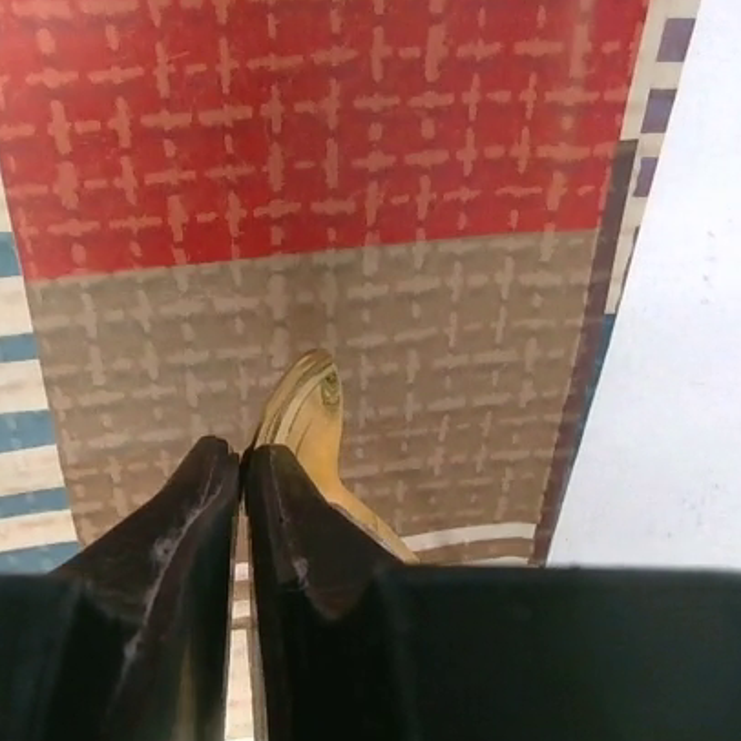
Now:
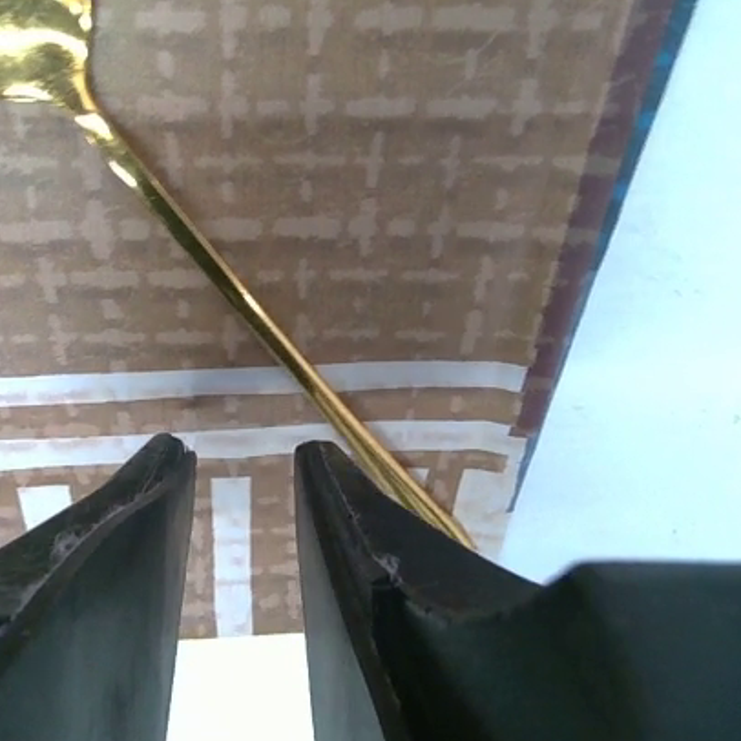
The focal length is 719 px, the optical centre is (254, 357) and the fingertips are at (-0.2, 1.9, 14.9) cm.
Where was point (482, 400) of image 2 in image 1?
[509, 545]
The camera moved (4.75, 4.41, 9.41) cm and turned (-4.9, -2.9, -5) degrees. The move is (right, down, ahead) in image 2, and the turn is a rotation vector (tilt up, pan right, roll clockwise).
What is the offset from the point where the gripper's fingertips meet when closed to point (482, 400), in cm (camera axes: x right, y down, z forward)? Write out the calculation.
Match in image 1: (509, 545)
Lens distortion: small
Without the rotation = (509, 545) rotated by (4.9, 2.9, 5) degrees = (530, 506)
Shift in y = 506 - 400 = 106 px
Pixels from centre = 506 - 357 = 149 px
Depth = (focal length * move down - pixels from centre * move ahead) / shift = (719 * 4.41 - 149 * 9.41) / 106 = (3170.79 - 1402.09) / 106 = 1768.7 / 106 = 16.7 cm
Right of the camera = (x - centre x) * depth / focal length = (482 - 254) * 16.7 / 719 = 5.3 cm
Down from the camera = (y - centre y) * depth / focal length = (400 - 357) * 16.7 / 719 = 1.0 cm
From the fingertips = (right, down, depth) - fingertips = (5.3, 1.0, 16.7) - (-0.2, 1.9, 14.9) = (5.5, -0.9, 1.8) cm
Between the fingers? no
